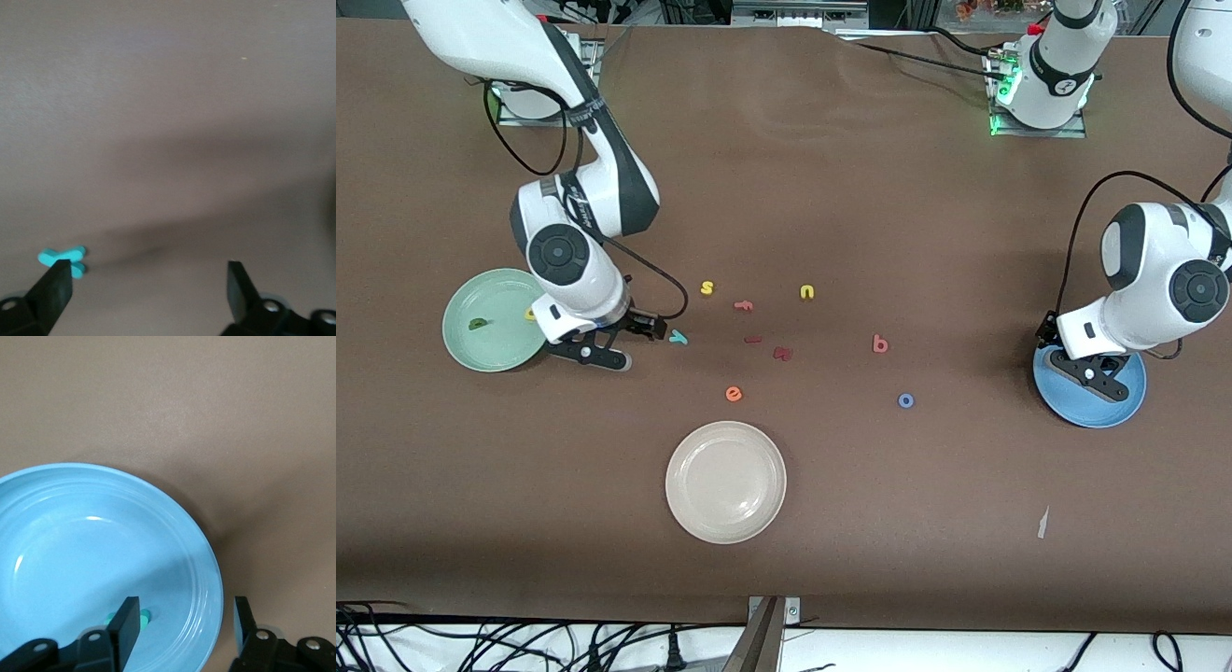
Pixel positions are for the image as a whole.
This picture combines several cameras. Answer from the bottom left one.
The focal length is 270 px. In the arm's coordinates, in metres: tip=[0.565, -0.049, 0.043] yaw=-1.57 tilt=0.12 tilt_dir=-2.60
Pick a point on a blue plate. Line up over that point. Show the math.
Blue plate: pixel (61, 546)
Going straight down, the gripper lands at: (185, 579)
Gap right in the image ≈ -0.091 m
Gap up in the image ≈ 0.028 m
Image right, in the arm's axes = (cos(yaw), sin(yaw)) = (cos(-1.57), sin(-1.57)) = (0.001, -1.000)
Image up, in the arm's axes = (-sin(yaw), cos(yaw)) = (1.000, 0.001)
Move = gap right × image right + gap up × image up = -0.091 × (0.001, -1.000) + 0.028 × (1.000, 0.001) = (0.028, 0.091) m
Target = tip + move = (0.565, -0.049) + (0.028, 0.091) = (0.593, 0.042) m
Length of the move = √(0.028² + 0.091²) = 0.095 m
Already lined up (within 0.02 m)? 0.095 ≥ 0.02, so no
